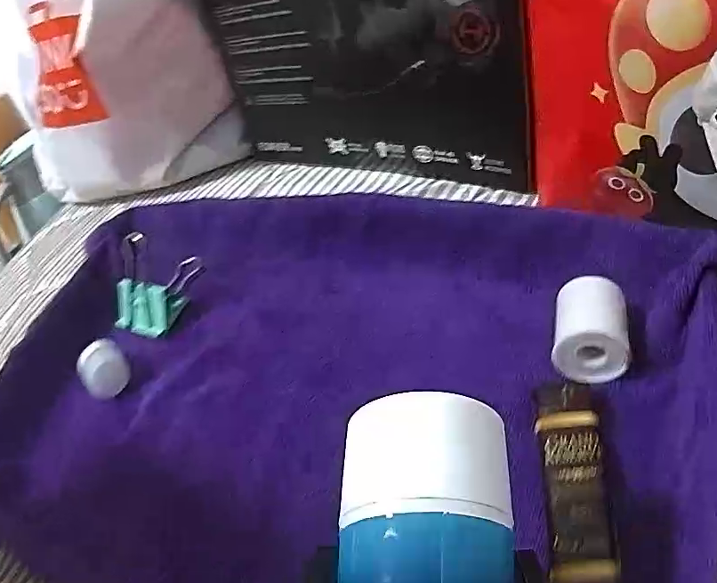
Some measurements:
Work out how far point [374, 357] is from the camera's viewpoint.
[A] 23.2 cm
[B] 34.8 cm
[A] 23.2 cm
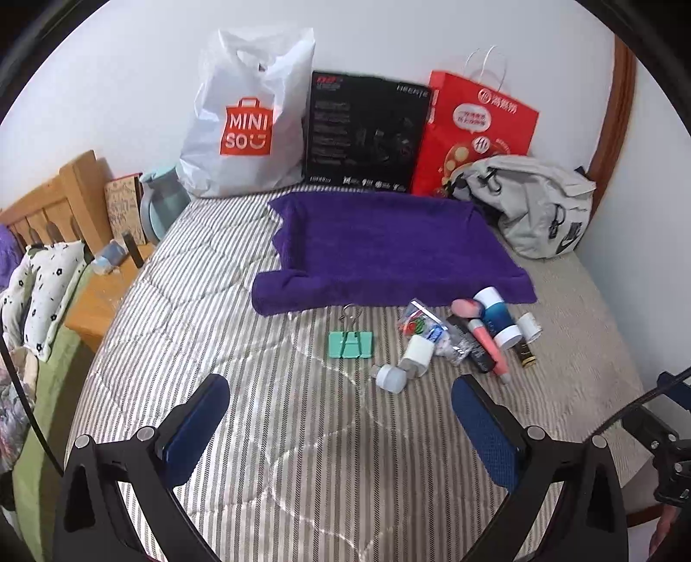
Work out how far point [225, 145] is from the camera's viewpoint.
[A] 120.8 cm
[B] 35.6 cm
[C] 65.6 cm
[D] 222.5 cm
[B] 35.6 cm
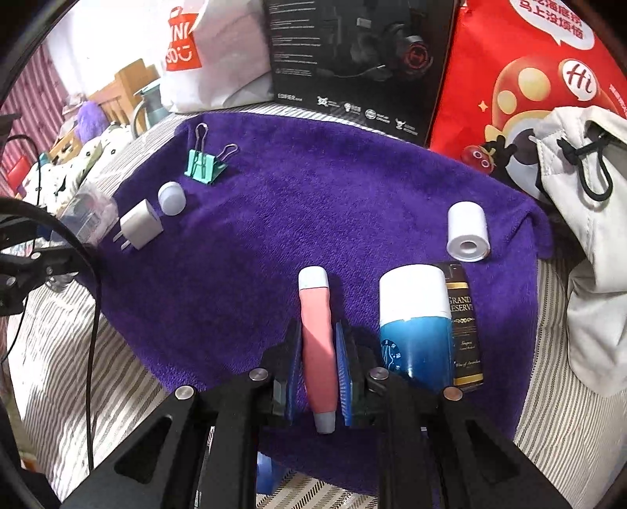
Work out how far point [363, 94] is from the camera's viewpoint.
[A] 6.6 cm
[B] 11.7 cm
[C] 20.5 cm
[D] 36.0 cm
[C] 20.5 cm
